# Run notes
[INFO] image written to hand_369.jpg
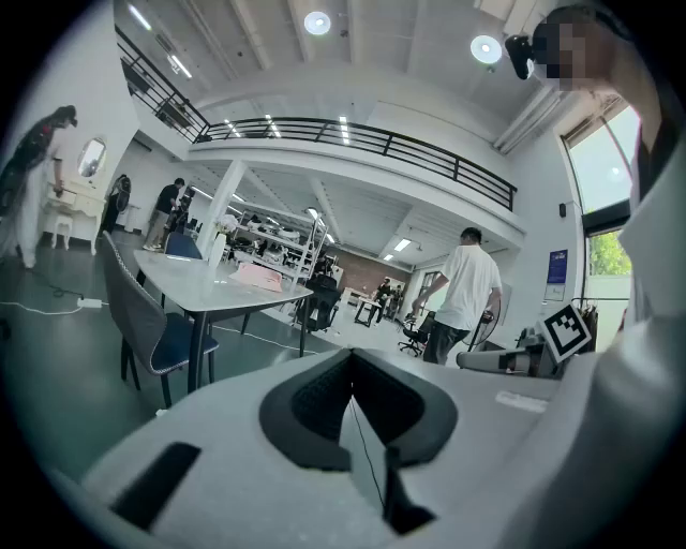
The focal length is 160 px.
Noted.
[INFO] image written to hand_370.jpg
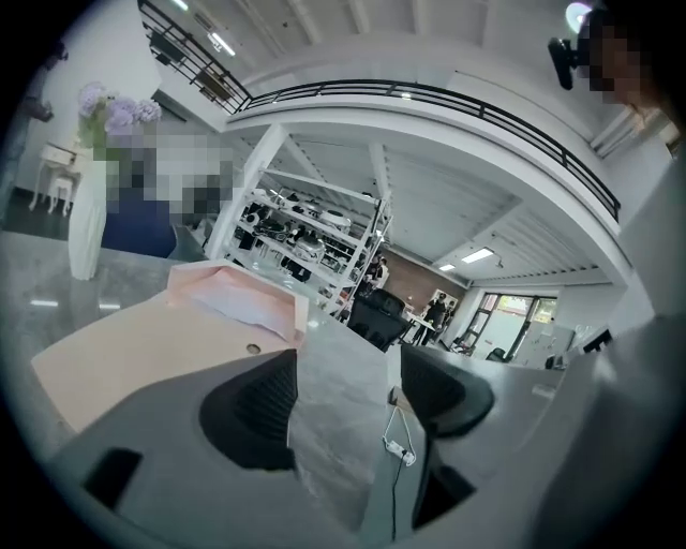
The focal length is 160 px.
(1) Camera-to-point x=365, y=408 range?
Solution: 26 cm
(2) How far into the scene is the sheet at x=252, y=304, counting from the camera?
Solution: 39 cm
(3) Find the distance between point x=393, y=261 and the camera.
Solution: 502 cm
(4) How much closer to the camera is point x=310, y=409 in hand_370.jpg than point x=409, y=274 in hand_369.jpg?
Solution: 521 cm
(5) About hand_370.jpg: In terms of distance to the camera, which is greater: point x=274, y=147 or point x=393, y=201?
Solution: Point x=393, y=201
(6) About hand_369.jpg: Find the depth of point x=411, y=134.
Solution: 234 cm
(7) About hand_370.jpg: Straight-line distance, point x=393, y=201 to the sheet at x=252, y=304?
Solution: 372 cm
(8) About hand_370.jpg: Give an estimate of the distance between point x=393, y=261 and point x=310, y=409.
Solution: 506 cm
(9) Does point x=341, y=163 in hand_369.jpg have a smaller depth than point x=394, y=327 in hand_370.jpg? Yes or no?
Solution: No
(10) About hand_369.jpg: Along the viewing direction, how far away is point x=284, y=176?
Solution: 331 cm
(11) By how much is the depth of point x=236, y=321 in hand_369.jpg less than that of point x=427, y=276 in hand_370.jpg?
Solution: 291 cm
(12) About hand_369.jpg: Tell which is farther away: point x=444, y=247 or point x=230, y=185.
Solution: Point x=444, y=247
